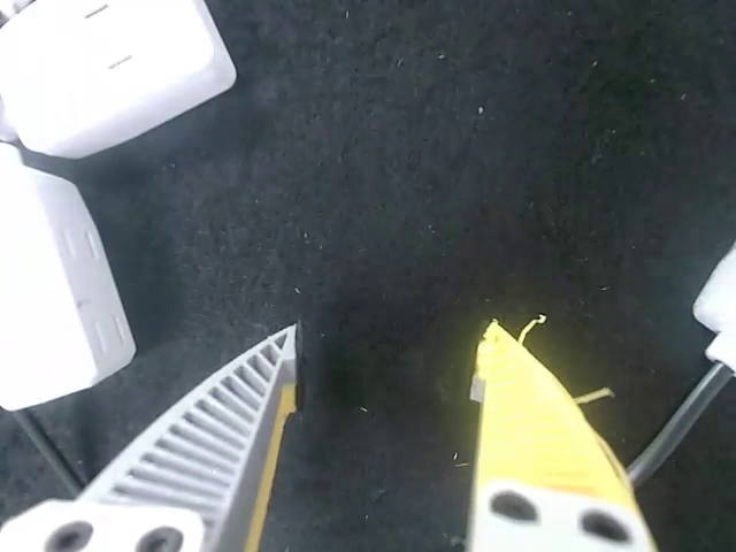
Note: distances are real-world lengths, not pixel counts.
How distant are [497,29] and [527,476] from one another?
0.115m

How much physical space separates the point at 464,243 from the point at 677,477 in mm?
87

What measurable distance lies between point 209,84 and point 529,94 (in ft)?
0.274

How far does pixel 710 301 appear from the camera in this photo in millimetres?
139

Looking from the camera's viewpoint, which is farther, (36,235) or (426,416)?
(426,416)

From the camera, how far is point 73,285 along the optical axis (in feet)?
0.374

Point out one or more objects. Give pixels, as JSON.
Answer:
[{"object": "dark cable", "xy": [681, 424]}]

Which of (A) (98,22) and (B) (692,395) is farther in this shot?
(B) (692,395)

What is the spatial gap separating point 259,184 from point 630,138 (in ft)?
0.333

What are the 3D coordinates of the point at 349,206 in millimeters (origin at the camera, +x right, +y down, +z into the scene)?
(-2, -17, 140)

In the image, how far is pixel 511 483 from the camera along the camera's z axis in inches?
2.99

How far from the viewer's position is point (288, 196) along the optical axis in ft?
0.456

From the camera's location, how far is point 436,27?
141 millimetres

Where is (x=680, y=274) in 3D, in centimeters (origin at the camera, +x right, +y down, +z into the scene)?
(8.9, 0.2, 14.4)

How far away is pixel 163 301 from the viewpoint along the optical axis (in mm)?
138

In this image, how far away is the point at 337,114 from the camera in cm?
14.0

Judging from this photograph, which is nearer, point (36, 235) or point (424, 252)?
point (36, 235)

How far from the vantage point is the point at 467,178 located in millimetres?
141
